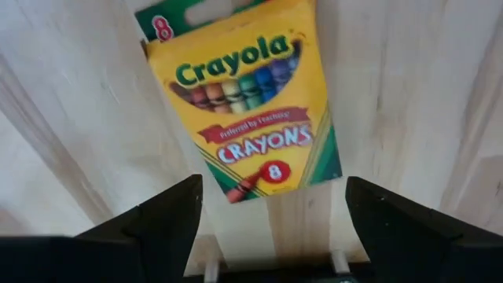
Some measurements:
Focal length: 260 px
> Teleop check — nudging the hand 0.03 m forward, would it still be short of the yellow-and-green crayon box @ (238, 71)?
no
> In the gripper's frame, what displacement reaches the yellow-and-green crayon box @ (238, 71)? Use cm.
1.6 cm left, 4.6 cm up, 1.9 cm forward
